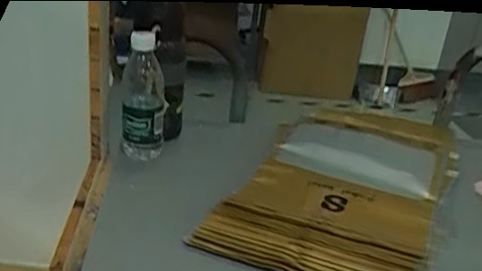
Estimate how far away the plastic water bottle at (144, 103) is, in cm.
82.9
